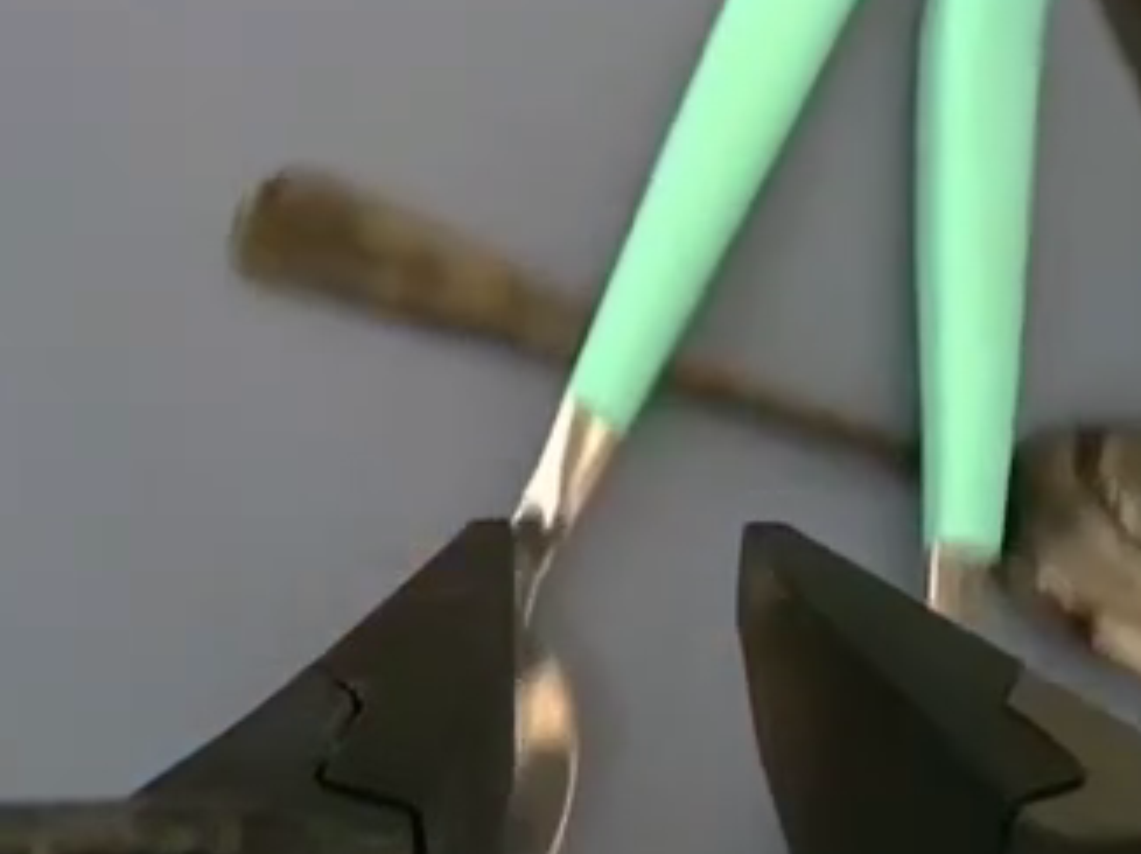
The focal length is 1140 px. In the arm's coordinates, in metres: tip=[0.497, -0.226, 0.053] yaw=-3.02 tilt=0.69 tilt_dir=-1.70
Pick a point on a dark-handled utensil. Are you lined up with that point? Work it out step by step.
Dark-handled utensil: at (386, 267)
Going straight down, the gripper lands at: (536, 618)
Offset right in the image ≈ -0.023 m
Offset up in the image ≈ 0.048 m
Image right, in the arm's axes = (cos(yaw), sin(yaw)) = (cos(-3.02), sin(-3.02)) = (-0.993, -0.121)
Image up, in the arm's axes = (-sin(yaw), cos(yaw)) = (0.121, -0.993)
Move = offset right × image right + offset up × image up = -0.023 × (-0.993, -0.121) + 0.048 × (0.121, -0.993) = (0.029, -0.045) m
New position = tip + move = (0.497, -0.226) + (0.029, -0.045) = (0.526, -0.271) m
Length of the move = √(0.029² + (-0.045)²) = 0.054 m
Lined up (within 0.02 m)? 0.054 ≥ 0.02, so no
